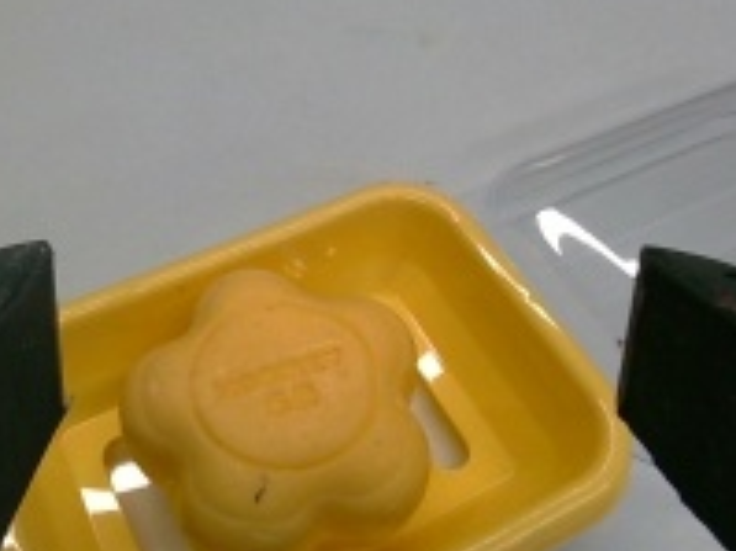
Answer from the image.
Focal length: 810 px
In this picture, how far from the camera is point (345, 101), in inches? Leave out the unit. 10.9
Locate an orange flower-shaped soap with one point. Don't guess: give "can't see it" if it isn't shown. (279, 408)
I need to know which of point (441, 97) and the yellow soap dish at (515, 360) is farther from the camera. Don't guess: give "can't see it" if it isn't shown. point (441, 97)
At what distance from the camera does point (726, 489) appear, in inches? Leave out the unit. 3.3
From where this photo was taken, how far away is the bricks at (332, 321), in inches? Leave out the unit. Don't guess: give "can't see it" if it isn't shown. can't see it
